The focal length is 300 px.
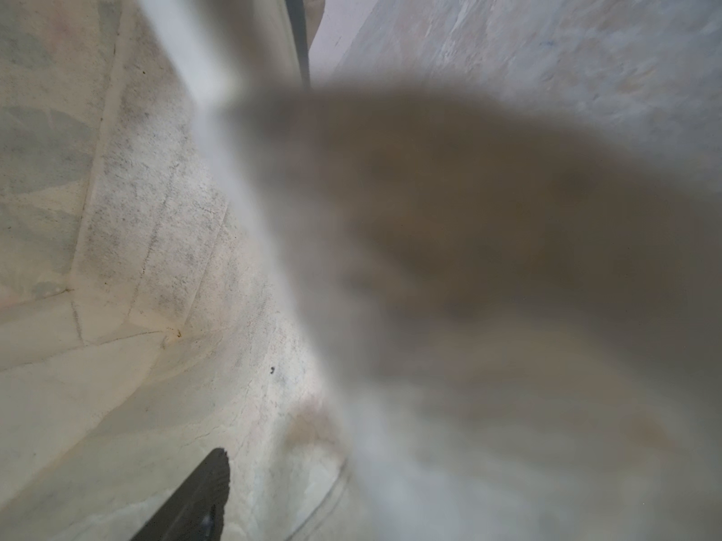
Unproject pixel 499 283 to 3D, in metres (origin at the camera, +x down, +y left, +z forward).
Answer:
(0.007, -0.068, 0.158)

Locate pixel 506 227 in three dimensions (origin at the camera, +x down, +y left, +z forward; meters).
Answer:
(-0.020, -0.075, 0.168)

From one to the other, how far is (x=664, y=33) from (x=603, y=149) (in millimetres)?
46

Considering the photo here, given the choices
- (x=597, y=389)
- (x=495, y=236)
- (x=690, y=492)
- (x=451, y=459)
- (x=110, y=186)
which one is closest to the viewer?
(x=690, y=492)

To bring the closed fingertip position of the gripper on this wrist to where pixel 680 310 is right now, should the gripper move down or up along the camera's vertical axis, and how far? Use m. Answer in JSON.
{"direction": "up", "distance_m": 0.042}

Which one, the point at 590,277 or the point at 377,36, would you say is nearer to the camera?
the point at 590,277

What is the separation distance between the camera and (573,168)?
0.150m

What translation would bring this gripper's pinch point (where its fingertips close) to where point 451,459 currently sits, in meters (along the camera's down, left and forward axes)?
(0.026, -0.049, 0.046)

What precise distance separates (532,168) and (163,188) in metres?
0.243

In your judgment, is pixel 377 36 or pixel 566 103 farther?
pixel 377 36

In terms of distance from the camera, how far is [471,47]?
9.00 inches

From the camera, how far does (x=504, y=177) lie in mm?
178

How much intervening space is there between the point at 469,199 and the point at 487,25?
4.90 inches

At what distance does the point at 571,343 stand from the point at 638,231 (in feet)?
0.147

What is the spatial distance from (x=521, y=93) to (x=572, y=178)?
63mm

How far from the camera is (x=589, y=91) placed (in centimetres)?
15.4

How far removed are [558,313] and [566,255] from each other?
25mm

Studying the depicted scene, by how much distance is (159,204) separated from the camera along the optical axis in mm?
221

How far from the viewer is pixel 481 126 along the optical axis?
200mm

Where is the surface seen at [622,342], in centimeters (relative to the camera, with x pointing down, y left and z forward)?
(2.4, -9.3, 11.8)

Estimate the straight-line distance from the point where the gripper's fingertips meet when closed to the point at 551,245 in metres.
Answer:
0.128

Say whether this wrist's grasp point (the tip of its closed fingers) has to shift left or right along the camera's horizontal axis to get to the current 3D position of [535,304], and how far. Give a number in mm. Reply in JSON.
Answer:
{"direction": "right", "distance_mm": 86}

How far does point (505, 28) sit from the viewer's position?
209mm

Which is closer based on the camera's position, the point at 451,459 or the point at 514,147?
the point at 451,459

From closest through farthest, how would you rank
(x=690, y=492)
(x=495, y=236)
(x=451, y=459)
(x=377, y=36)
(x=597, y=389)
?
(x=690, y=492) → (x=597, y=389) → (x=451, y=459) → (x=495, y=236) → (x=377, y=36)

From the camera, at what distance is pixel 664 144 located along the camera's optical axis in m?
0.126

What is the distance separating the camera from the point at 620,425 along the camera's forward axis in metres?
0.109
